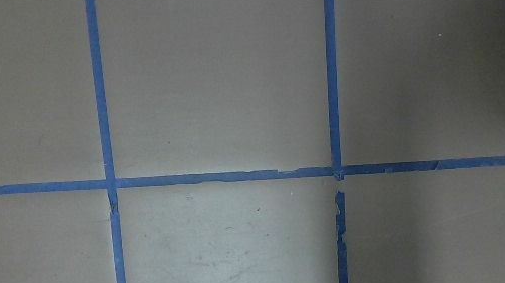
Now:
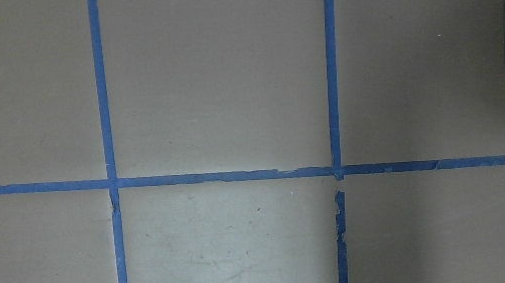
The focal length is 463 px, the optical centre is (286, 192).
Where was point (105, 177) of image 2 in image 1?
[104, 177]
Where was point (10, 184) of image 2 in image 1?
[8, 184]
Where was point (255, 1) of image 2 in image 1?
[254, 0]
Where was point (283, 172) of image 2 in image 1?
[282, 172]
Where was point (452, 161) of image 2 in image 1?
[453, 161]
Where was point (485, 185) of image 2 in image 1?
[486, 186]
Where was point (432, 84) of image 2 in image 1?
[433, 84]
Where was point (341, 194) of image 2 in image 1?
[340, 195]
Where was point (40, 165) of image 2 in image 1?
[38, 165]
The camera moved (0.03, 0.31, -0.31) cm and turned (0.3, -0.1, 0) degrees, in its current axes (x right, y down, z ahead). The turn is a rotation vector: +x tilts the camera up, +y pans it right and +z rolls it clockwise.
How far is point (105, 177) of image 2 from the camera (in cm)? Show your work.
In image 1: (104, 177)
Lens distortion: small
Corrected for the turn = (104, 177) rotated by (-0.3, 0.1, 0) degrees = (105, 179)
Parallax in y = 179 − 177 = 2 px, too small to triangulate
Depth ≈ 49.3 cm
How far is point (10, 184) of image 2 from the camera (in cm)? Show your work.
In image 1: (8, 184)
Lens distortion: small
Corrected for the turn = (8, 184) rotated by (-0.3, 0.1, 0) degrees = (9, 186)
Parallax in y = 186 − 184 = 2 px, too small to triangulate
Depth ≈ 49.6 cm
